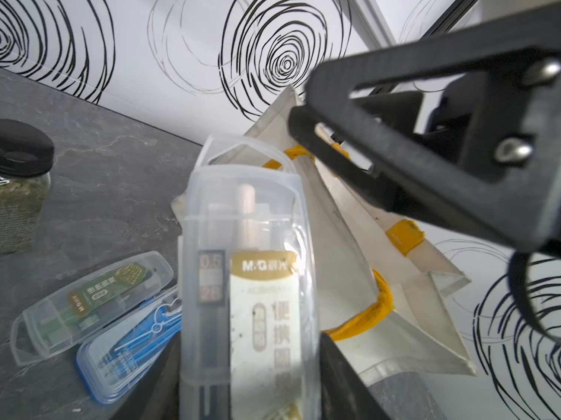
A grasp on the green-labelled case at (98, 302) requires a jaw opening of about 45mm.
The distance of the green-labelled case at (98, 302) from the blue case at (129, 352) is about 49mm.
